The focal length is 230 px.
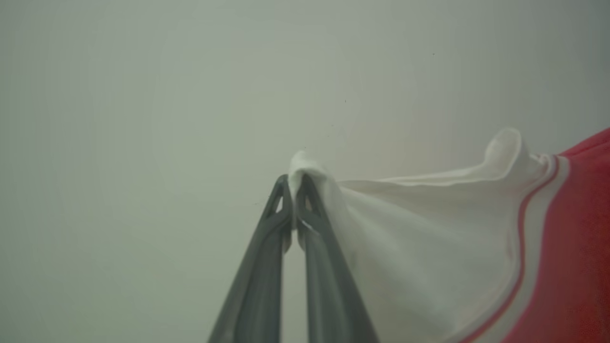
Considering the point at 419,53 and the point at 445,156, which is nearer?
the point at 445,156

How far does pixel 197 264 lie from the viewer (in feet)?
1.19

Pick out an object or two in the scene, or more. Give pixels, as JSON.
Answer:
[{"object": "soft garment", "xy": [428, 238]}]

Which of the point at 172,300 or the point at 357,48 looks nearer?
the point at 172,300

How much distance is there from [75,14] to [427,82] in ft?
2.12

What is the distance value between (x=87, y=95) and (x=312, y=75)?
0.39m

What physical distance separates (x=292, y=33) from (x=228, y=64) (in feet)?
0.41

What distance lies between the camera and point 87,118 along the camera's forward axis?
387mm

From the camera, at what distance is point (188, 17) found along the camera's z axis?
0.41 m

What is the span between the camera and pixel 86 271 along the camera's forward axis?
358 millimetres

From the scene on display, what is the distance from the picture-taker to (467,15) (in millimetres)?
415

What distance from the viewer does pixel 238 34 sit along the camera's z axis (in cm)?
40.9

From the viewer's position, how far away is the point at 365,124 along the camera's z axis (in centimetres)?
39.4

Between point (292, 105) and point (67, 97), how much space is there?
39.5cm

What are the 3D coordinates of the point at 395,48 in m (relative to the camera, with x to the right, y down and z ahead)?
(0.159, -0.203, 0.411)

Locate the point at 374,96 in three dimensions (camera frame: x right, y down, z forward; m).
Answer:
(0.116, -0.114, 0.397)

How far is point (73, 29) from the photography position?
39.7 cm
